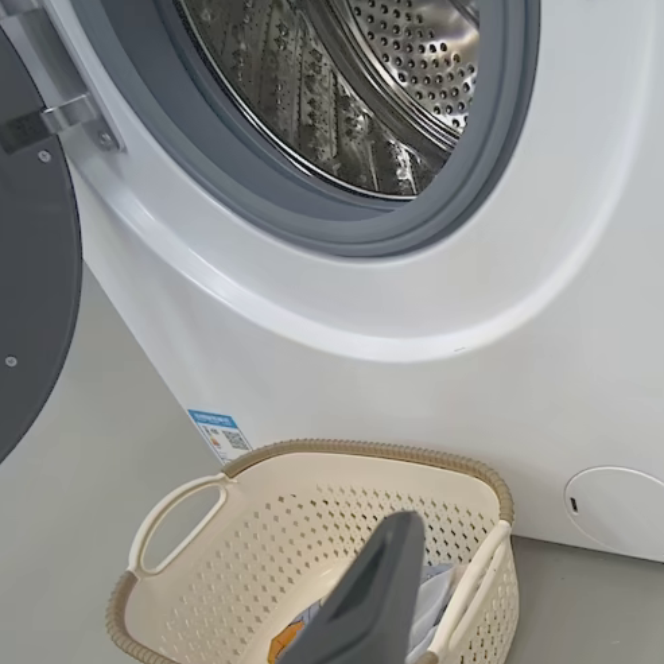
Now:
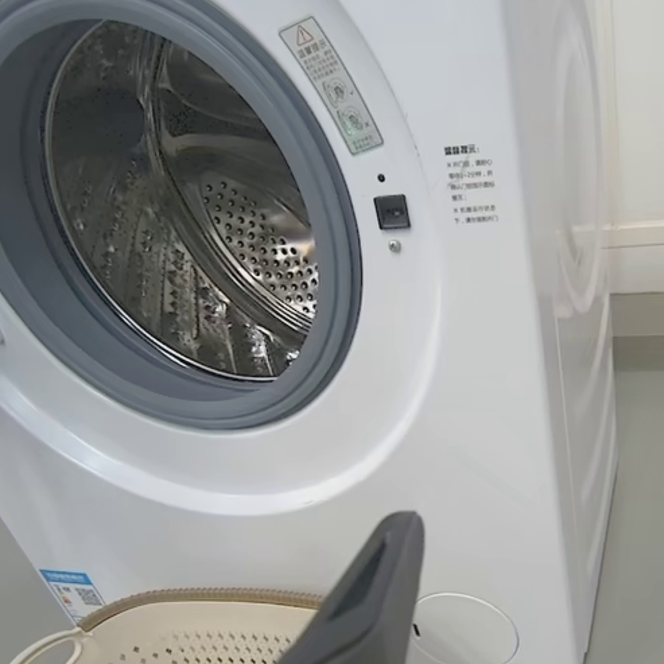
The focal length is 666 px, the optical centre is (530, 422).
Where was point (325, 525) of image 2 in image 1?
[474, 378]
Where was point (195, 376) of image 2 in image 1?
[331, 193]
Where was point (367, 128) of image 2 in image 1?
out of view
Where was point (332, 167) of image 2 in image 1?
out of view
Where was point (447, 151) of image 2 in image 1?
out of view
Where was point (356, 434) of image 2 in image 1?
[517, 266]
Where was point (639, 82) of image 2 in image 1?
out of view
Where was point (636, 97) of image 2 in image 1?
out of view
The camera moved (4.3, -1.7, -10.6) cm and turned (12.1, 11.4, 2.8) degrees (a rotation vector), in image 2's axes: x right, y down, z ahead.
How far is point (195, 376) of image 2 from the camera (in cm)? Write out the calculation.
In image 1: (331, 193)
Lens distortion: small
Without the rotation = (331, 193) rotated by (-12.1, -11.4, -2.8) degrees = (181, 343)
Parallax in y = 343 - 376 = -33 px
Pixels from centre = 343 - 422 = -79 px
Depth = (focal length * move down - pixels from centre * move ahead) / parallax = (666 * (-1.7) - (-79) * (-10.6)) / (-33) = (-1132.2 - 837.4) / (-33) = -1969.6 / (-33) = 59.7 cm
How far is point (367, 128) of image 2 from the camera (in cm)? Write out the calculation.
In image 1: out of view, so can't triangulate
Depth: about 41.3 cm
